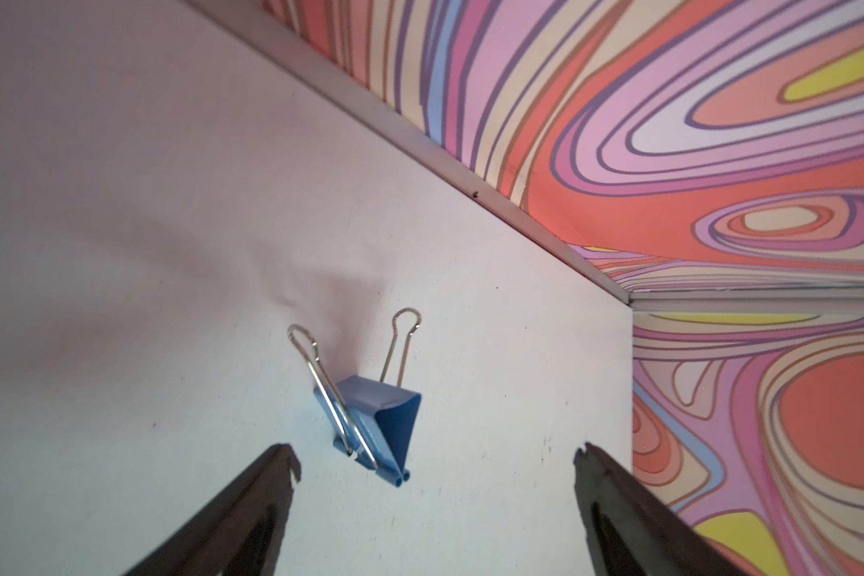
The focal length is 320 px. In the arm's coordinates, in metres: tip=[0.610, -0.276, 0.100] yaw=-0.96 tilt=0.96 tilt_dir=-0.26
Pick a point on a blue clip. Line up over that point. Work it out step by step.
Blue clip: at (370, 410)
Spot straight below the gripper: (299, 407)
Offset right in the picture ≈ 0.007 m
Offset up in the picture ≈ 0.006 m
Picture right, in the arm's axes = (cos(yaw), sin(yaw)) = (cos(-0.96), sin(-0.96)) = (0.574, -0.819)
Picture up, in the arm's axes = (-sin(yaw), cos(yaw)) = (0.819, 0.574)
Move = offset right · picture right + offset up · picture up = 0.007 · (0.574, -0.819) + 0.006 · (0.819, 0.574) = (0.009, -0.002) m
Goal = tip + move = (0.610, -0.276) + (0.009, -0.002) = (0.619, -0.278) m
Length of the move = √(0.009² + (-0.002)²) = 0.009 m
Lined up before the move (within 0.02 m)? 0.009 < 0.02, so yes
